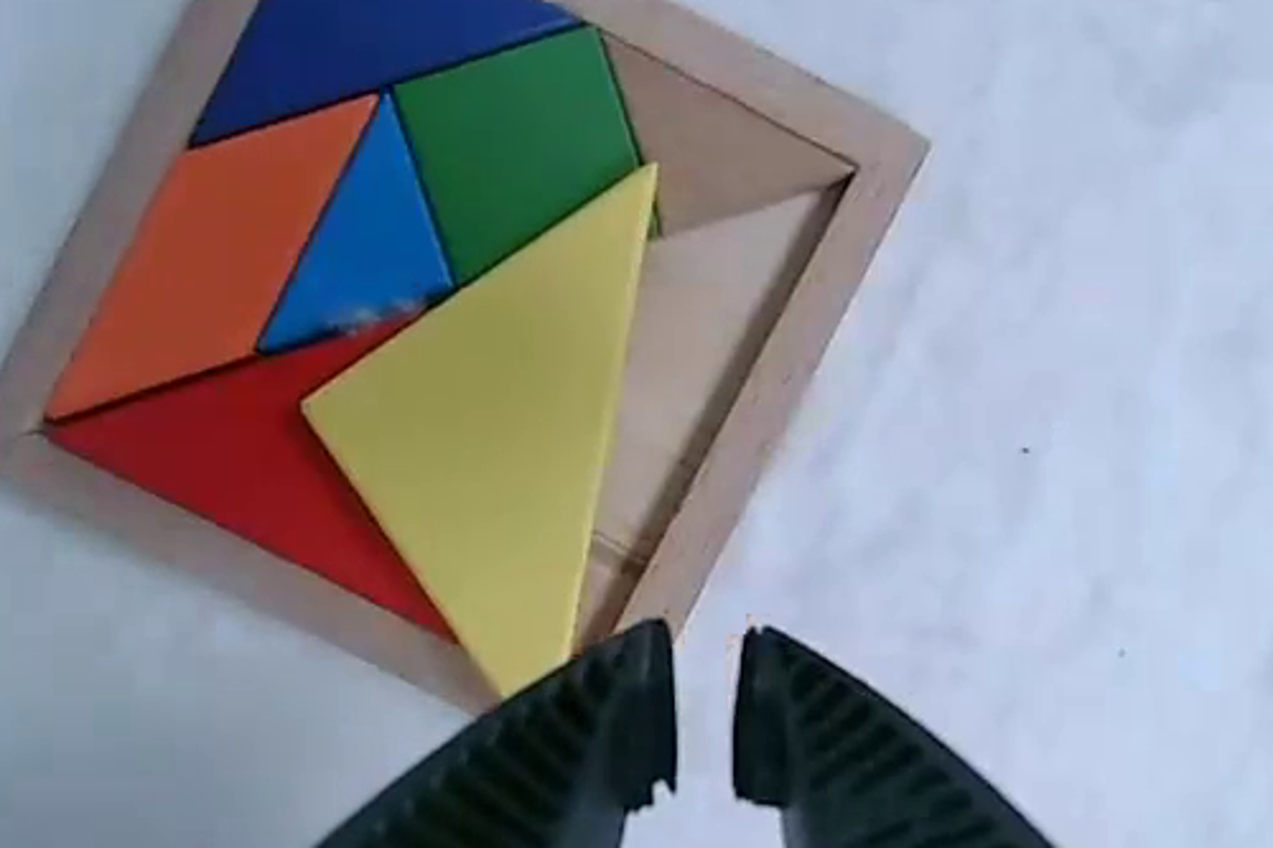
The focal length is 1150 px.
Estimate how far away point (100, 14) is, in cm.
20.0
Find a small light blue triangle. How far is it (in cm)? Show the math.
Position in the image: (375, 250)
Edge pixels: (324, 218), (451, 281)
Span in the image = sqrt((451 - 324)^2 + (281 - 218)^2) = 142 px
True span: about 2.3 cm
Depth = focal length * true span / span in the image = 1150 * 2.3 / 142 = 18.6 cm
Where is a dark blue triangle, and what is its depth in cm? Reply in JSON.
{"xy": [350, 8], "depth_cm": 19.0}
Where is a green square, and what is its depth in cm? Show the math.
Position in the image: (515, 136)
Edge pixels: (422, 185), (625, 118)
Span in the image = sqrt((625 - 422)^2 + (185 - 118)^2) = 214 px
True span: about 3.5 cm
Depth = focal length * true span / span in the image = 1150 * 3.5 / 214 = 18.8 cm
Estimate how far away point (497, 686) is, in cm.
19.5
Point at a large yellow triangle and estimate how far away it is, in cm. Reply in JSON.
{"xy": [502, 429], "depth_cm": 19.2}
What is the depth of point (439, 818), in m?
0.10
